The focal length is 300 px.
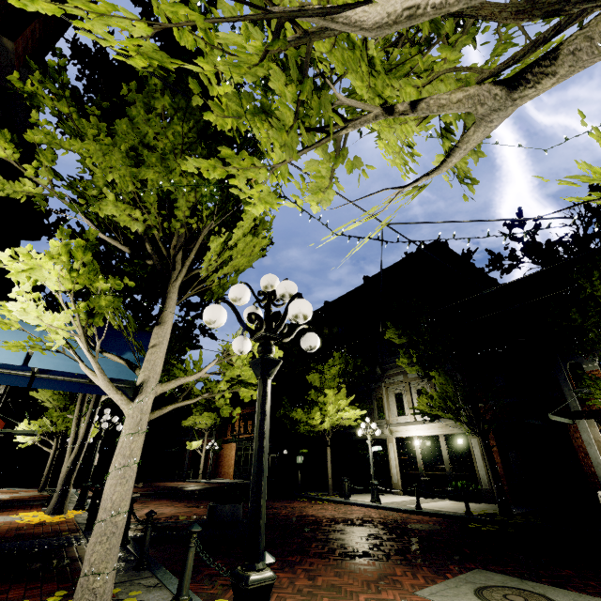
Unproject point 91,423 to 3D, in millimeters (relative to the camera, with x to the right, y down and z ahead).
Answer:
(-8105, 4754, 11656)

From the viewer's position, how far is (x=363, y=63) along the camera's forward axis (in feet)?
6.97

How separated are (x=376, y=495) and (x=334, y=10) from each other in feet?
52.8

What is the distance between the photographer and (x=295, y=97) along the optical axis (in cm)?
142

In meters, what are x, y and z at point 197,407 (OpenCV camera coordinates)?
(-11.52, 11.94, 33.66)

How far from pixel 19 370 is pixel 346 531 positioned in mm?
9197

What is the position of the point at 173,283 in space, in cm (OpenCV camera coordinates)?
(-225, -31, 530)

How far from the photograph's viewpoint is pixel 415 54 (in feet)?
8.66

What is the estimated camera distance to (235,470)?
3145 cm

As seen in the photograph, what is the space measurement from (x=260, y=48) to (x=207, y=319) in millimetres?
2272

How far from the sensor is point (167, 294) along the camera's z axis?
17.2 ft

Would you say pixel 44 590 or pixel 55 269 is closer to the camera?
pixel 55 269

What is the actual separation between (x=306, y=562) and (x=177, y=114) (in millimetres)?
8447

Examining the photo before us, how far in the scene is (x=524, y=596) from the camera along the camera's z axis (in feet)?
14.7

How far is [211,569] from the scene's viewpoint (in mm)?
5652

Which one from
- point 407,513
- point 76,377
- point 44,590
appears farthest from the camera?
point 407,513

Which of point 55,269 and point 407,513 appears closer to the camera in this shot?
point 55,269

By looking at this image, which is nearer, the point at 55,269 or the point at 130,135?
the point at 55,269

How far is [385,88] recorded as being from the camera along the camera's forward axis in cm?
216

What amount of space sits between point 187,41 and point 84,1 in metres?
0.75

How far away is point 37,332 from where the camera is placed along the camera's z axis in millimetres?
4984

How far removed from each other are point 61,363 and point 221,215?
3.63 m

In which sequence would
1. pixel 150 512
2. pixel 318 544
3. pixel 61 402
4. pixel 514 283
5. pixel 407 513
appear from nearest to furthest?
pixel 150 512 < pixel 318 544 < pixel 407 513 < pixel 514 283 < pixel 61 402
